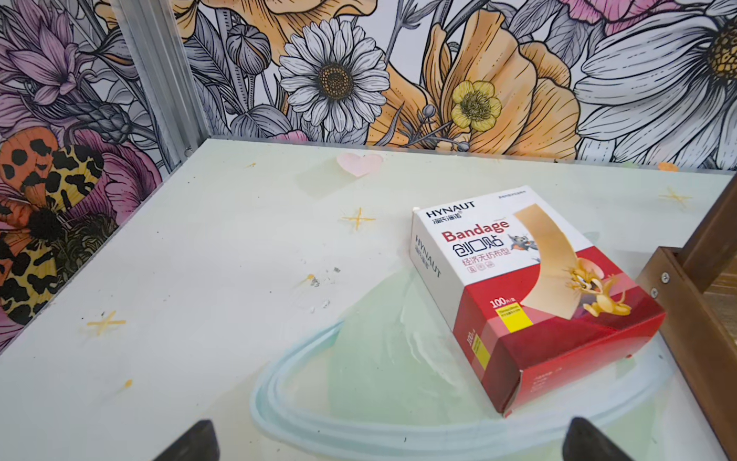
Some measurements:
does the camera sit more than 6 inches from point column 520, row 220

Yes.

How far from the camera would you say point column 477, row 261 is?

Looking through the camera, point column 477, row 261 is about 8.7 inches away.

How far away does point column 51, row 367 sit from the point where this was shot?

Along the camera's viewing axis, point column 51, row 367 is 9.1 inches out.

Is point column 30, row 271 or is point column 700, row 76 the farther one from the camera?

Out of point column 30, row 271 and point column 700, row 76, the one further from the camera is point column 700, row 76.

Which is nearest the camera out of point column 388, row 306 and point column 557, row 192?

For point column 388, row 306 versus point column 557, row 192, closer to the camera is point column 388, row 306.

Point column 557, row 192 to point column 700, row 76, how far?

Going straight from point column 557, row 192 to point column 700, row 76 covers 7.7 inches.

